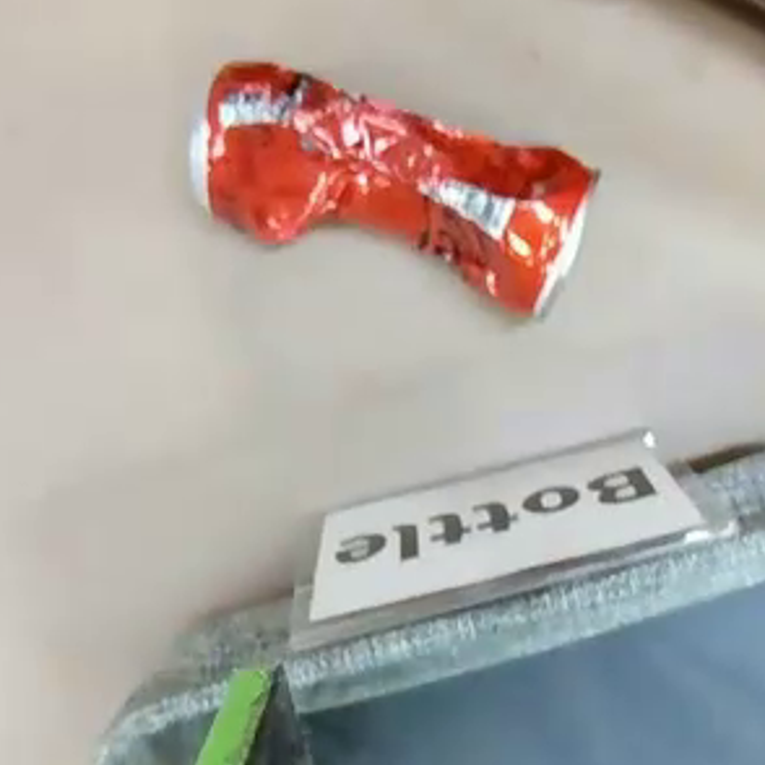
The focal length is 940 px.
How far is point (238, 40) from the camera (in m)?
0.320
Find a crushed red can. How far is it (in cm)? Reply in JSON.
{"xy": [290, 154], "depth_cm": 27.5}
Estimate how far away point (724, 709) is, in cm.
30.5
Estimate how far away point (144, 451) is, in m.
0.320
